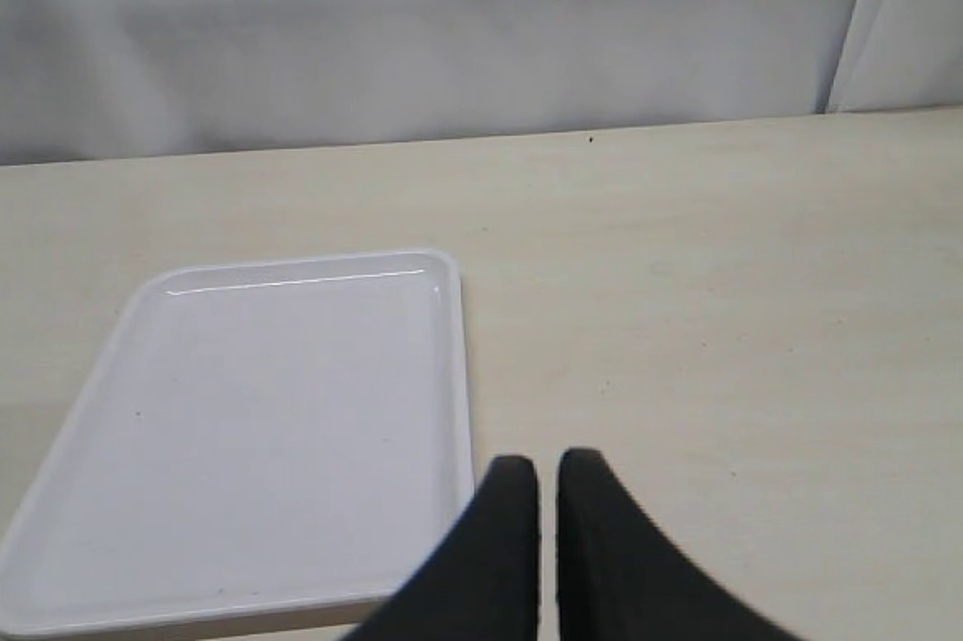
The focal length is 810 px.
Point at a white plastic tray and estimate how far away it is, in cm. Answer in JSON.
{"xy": [259, 454], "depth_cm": 39.1}
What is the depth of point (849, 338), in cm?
44.2
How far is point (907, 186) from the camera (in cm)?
58.1
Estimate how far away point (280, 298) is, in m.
0.499
